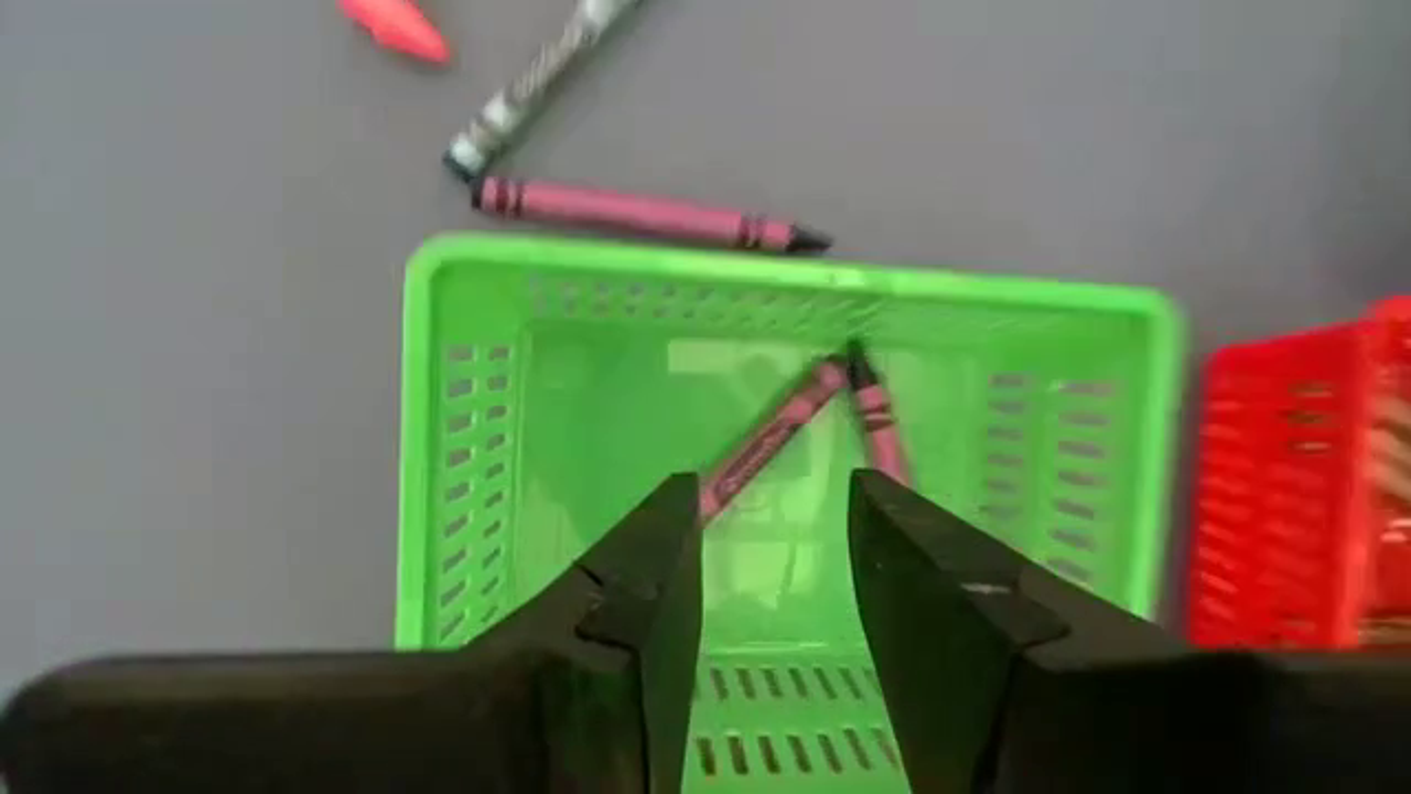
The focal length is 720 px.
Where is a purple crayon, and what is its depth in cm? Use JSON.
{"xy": [501, 197], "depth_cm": 17.4}
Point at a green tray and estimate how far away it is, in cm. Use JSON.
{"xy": [600, 353], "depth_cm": 18.4}
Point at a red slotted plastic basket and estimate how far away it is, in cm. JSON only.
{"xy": [1301, 554], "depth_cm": 17.0}
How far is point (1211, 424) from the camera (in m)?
0.205
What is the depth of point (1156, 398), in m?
0.148
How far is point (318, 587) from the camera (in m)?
0.179
